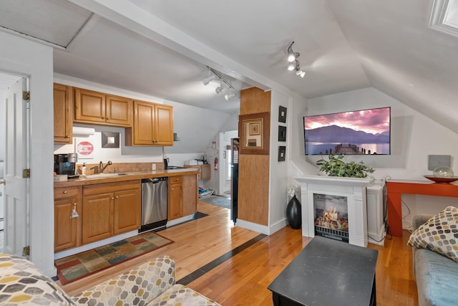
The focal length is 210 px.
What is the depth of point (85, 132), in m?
3.299
